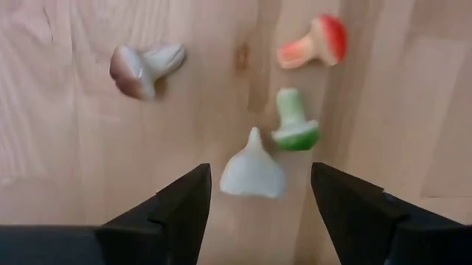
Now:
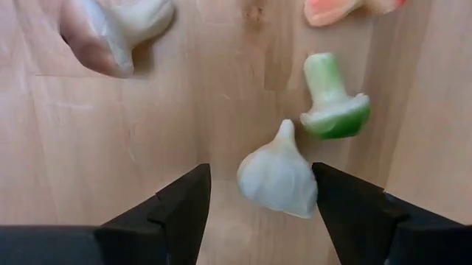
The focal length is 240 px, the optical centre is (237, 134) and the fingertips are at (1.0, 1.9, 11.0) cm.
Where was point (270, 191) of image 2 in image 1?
[246, 185]
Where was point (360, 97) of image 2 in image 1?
[312, 122]
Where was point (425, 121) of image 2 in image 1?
[368, 139]
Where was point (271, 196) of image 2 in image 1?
[245, 186]
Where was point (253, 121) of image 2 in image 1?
[238, 133]
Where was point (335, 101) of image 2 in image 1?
[296, 123]
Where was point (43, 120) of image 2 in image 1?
[83, 128]
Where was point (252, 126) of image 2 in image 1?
[237, 138]
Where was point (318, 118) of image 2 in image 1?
[282, 136]
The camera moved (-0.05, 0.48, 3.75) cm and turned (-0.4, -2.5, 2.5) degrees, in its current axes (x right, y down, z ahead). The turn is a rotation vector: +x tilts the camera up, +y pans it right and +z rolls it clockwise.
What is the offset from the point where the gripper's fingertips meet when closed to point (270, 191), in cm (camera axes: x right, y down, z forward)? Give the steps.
In image 1: (246, 185)
Lens distortion: small, but the shift is too small to rely on once the turn is undone
Depth by eye ≈ 9.0 cm
Right of the camera = (x − centre x) × depth / focal length = (270 − 237) × 9.0 / 240 = 1.2 cm
Down from the camera = (y − centre y) × depth / focal length = (191 − 134) × 9.0 / 240 = 2.1 cm
From the fingertips = (right, down, depth) − fingertips = (1.2, 2.1, 9.0) − (1.0, 1.9, 11.0) = (0.2, 0.2, -2.0) cm
Would the fingertips close on that exact spot? yes
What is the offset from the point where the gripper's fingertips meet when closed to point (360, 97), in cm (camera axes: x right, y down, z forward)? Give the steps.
In image 1: (312, 122)
Lens distortion: small
Without the rotation = (312, 122) rotated by (0.4, 2.5, -2.5) degrees = (323, 117)
Parallax in x = 323 − 360 = -37 px
Pixels from centre = 323 − 237 = 86 px
Depth = (focal length × move right − pixels from centre × move ahead) / parallax = (240 × (-0.05) − 86 × 3.75) / (-37) = (-12 − 322.5) / (-37) = -334.5 / (-37) = 9.0 cm
Right of the camera = (x − centre x) × depth / focal length = (360 − 237) × 9.0 / 240 = 4.6 cm
Down from the camera = (y − centre y) × depth / focal length = (97 − 134) × 9.0 / 240 = -1.4 cm
From the fingertips = (right, down, depth) − fingertips = (4.6, -1.4, 9.0) − (1.0, 1.9, 11.0) = (3.6, -3.3, -2.0) cm
Would the fingertips close on that exact spot? no
